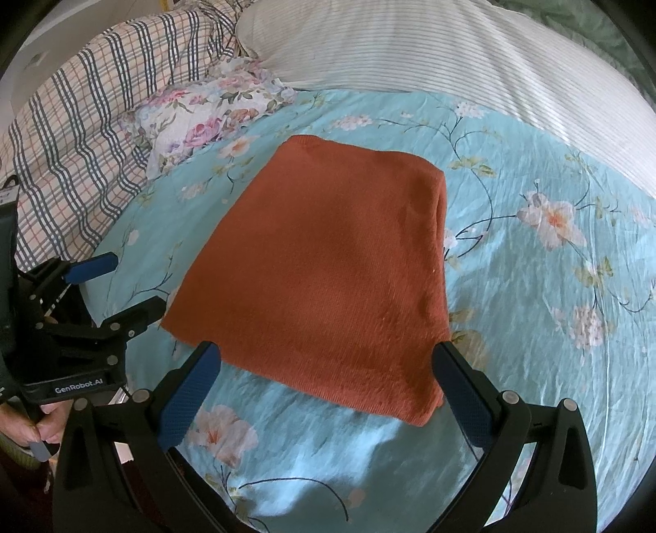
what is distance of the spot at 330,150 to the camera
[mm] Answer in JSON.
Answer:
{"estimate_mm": 320}
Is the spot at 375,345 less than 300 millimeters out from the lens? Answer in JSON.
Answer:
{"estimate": true}
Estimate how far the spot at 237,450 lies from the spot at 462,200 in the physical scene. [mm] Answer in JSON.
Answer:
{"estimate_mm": 355}
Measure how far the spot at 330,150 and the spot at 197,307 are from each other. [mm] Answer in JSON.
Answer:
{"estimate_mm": 259}
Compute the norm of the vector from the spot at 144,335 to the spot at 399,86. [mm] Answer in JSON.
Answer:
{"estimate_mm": 645}
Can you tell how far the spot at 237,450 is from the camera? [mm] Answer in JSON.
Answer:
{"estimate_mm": 150}
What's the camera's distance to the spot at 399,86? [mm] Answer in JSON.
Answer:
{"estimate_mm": 439}
